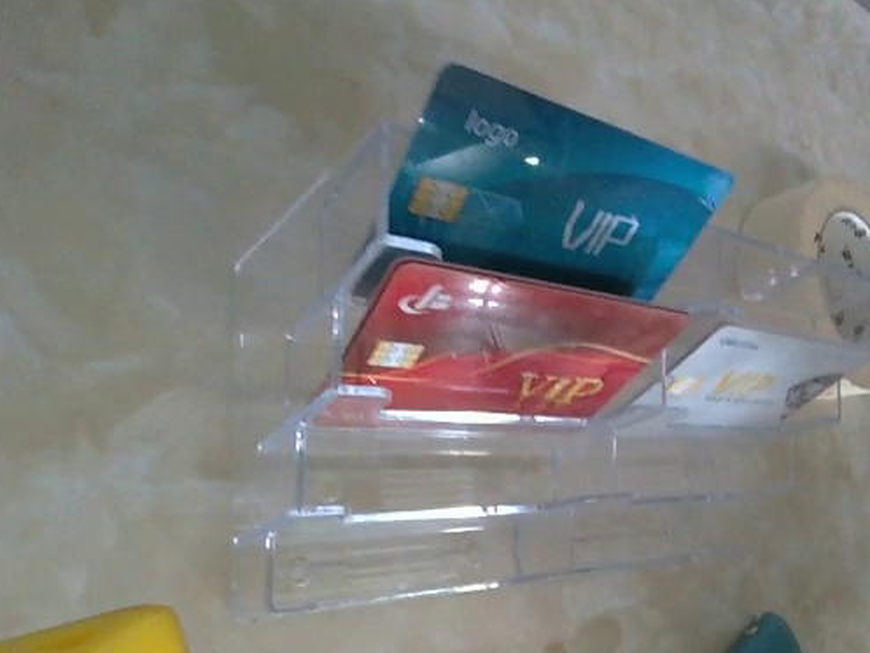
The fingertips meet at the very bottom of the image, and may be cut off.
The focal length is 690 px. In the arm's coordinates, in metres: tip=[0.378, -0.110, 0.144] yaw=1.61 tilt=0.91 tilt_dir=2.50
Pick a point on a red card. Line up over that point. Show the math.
Red card: at (454, 338)
Going straight down, the gripper lands at: (237, 591)
Offset right in the image ≈ 0.018 m
Offset up in the image ≈ 0.058 m
Image right, in the arm's axes = (cos(yaw), sin(yaw)) = (cos(1.61), sin(1.61)) = (-0.039, 0.999)
Image up, in the arm's axes = (-sin(yaw), cos(yaw)) = (-0.999, -0.039)
Move = offset right × image right + offset up × image up = 0.018 × (-0.039, 0.999) + 0.058 × (-0.999, -0.039) = (-0.059, 0.016) m
Target = tip + move = (0.378, -0.110) + (-0.059, 0.016) = (0.319, -0.094) m
Distance to move = √((-0.059)² + 0.016²) = 0.061 m
Already lined up (within 0.02 m)? 0.061 ≥ 0.02, so no
